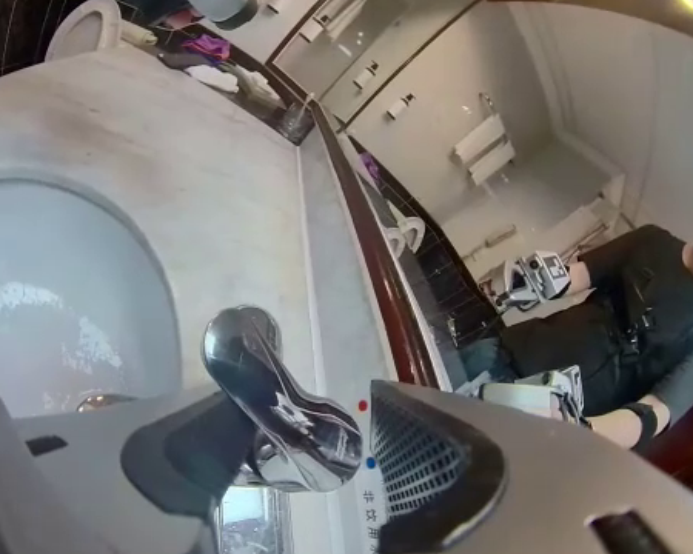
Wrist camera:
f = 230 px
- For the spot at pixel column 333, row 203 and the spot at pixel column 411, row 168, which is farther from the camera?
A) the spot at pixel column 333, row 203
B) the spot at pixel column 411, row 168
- B
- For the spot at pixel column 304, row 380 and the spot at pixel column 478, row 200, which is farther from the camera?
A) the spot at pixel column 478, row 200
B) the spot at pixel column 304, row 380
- A
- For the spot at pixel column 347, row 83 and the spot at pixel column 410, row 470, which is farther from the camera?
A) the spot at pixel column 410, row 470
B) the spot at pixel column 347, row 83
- B
